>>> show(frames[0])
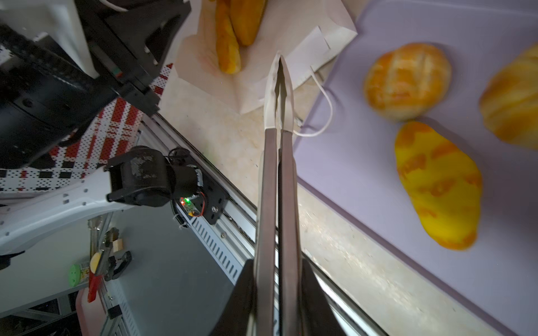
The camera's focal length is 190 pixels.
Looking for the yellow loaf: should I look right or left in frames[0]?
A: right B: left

A: right

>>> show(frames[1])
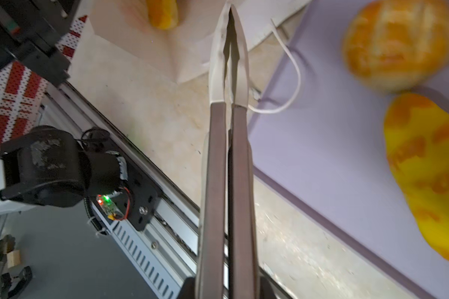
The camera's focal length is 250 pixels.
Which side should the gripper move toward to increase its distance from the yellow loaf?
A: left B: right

A: left

